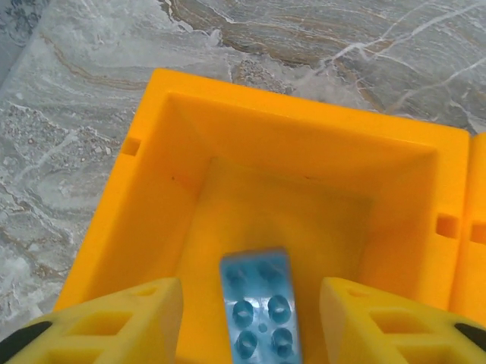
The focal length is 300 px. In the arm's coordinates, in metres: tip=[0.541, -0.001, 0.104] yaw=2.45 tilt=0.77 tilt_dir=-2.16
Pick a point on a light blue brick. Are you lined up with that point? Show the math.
Light blue brick: pixel (258, 303)
Spot straight below the gripper: (261, 289)
Offset right in the picture ≈ -0.001 m
Offset up in the picture ≈ -0.006 m
Picture right, in the arm's axes = (cos(yaw), sin(yaw)) = (cos(2.45), sin(2.45)) = (-0.770, 0.638)
Picture up, in the arm's axes = (-sin(yaw), cos(yaw)) = (-0.638, -0.770)
Move = offset right × picture right + offset up × picture up = -0.001 × (-0.770, 0.638) + (-0.006) × (-0.638, -0.770) = (0.005, 0.004) m
Target = tip + move = (0.541, -0.001) + (0.005, 0.004) = (0.546, 0.003) m
Length of the move = √(0.005² + 0.004²) = 0.006 m
Lined up (within 0.02 m)? 0.006 < 0.02, so yes
